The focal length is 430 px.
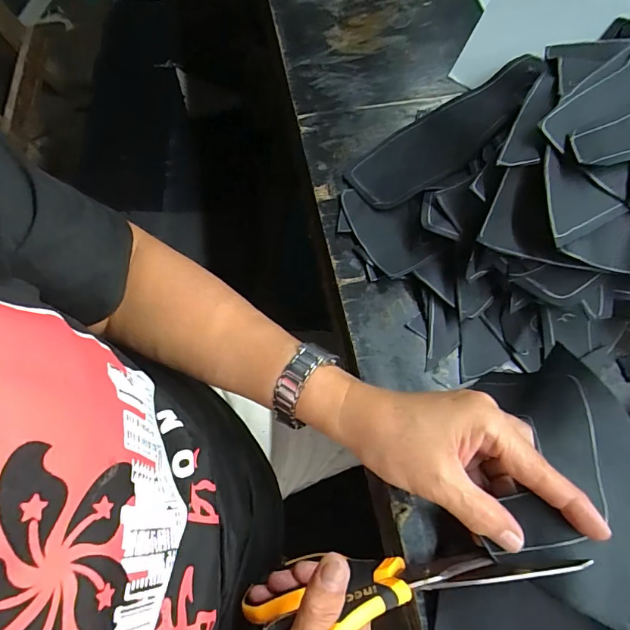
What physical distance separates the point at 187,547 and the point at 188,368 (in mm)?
112

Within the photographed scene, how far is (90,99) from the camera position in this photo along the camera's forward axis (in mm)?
1359

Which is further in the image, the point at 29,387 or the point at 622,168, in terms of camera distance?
the point at 622,168

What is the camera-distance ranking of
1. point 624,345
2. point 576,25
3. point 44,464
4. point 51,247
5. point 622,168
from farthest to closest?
point 576,25, point 624,345, point 622,168, point 51,247, point 44,464

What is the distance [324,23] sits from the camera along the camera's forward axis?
44.7 cm

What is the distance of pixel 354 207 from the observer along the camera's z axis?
0.37 m

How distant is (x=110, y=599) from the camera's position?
169mm

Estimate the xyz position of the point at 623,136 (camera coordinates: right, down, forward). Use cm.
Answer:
(18.5, -10.7, 25.9)

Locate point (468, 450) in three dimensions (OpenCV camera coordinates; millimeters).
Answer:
(84, 75, 237)

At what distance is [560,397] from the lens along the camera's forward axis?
257 mm

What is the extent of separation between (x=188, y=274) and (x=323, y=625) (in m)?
0.23

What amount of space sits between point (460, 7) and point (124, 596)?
561mm

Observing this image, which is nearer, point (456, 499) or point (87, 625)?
point (87, 625)

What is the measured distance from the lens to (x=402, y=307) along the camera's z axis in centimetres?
33.6

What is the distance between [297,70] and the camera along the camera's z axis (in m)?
0.43

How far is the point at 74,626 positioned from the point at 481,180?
321 mm

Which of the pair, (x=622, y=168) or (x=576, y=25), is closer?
(x=622, y=168)

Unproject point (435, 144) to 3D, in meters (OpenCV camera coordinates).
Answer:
(0.103, -0.145, 0.366)

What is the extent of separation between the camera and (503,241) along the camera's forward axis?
0.952ft

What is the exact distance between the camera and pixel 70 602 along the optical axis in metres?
0.16

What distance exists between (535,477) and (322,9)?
48.3 cm

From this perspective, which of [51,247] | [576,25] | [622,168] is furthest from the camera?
[576,25]

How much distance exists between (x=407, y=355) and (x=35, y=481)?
239 mm
